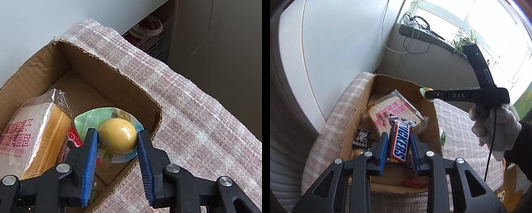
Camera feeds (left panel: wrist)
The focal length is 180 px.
I'm trying to figure out if the box @ [85, 57] or the yellow dome-shaped jelly cup @ [117, 139] is closer to the camera. Which? Tell me briefly. Should be the yellow dome-shaped jelly cup.
what is distance of the pinkish checked cloth @ [215, 126] to the camera
Tell me briefly. 20.3 centimetres, roughly.
Compute the depth of the spot at pixel [125, 63] in camera coordinates. Tell me briefly. Close to 24.6 centimetres.
What's the distance from my viewpoint to the spot at pixel [242, 68]? Tell me briefly. Roughly 53.1 centimetres from the viewpoint.
depth from camera for the spot at pixel [23, 41]
Tell me briefly. Estimated at 23.8 centimetres.
